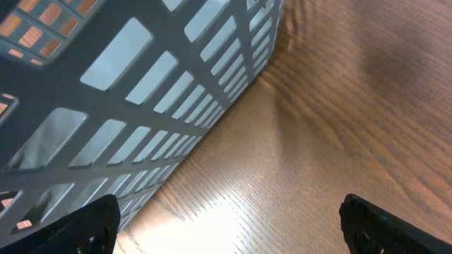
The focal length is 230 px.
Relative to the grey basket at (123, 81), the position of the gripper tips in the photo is lower.
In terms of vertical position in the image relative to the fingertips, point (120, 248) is further down.
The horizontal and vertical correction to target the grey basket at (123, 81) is 3.6cm to the left and 5.1cm up.
